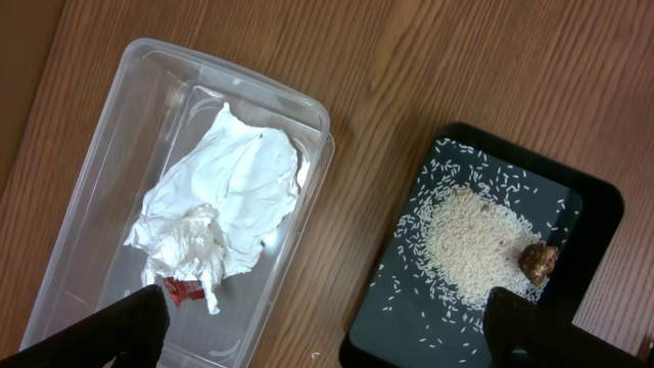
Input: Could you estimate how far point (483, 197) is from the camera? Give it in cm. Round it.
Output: 35 cm
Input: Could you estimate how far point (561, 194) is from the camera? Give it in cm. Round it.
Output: 34 cm
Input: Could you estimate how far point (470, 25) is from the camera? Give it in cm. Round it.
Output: 35 cm
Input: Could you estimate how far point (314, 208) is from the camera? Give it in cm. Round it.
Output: 37 cm
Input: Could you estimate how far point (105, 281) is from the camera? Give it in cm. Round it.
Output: 38 cm
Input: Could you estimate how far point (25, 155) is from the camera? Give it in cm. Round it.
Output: 41 cm
